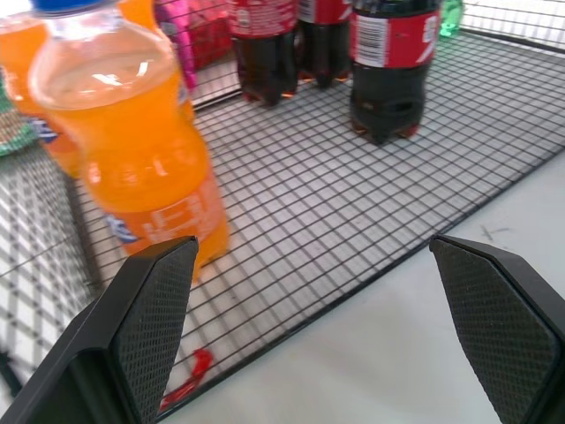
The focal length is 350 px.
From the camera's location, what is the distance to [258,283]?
208 millimetres

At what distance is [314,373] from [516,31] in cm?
46.8

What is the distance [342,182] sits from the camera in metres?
0.261

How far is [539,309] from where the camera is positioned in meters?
0.062

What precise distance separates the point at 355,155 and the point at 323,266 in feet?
0.368

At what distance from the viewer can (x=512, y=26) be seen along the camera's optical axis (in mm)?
419

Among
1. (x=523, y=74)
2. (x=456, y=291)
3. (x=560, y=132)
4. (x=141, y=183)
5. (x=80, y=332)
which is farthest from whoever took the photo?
(x=523, y=74)

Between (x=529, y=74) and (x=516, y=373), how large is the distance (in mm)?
385

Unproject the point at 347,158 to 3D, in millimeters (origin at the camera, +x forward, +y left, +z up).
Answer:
(280, -53, 44)

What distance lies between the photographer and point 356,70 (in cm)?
25.8

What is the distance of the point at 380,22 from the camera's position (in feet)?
0.730

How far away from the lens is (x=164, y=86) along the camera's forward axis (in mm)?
146

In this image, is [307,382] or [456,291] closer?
[456,291]

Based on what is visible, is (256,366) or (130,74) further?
(256,366)

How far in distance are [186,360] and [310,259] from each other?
0.090 m

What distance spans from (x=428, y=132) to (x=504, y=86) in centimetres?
11.4

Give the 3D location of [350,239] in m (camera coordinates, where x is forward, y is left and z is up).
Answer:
(0.223, -0.043, -0.017)

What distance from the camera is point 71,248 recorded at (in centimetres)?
23.6

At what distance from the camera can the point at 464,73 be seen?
0.358 meters

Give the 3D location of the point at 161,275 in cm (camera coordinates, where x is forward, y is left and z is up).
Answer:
(8.0, 2.7, -1.4)

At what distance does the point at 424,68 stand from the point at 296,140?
0.115 m

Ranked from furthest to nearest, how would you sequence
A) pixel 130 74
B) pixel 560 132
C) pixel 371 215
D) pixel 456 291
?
pixel 560 132 → pixel 371 215 → pixel 130 74 → pixel 456 291

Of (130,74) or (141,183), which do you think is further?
(141,183)
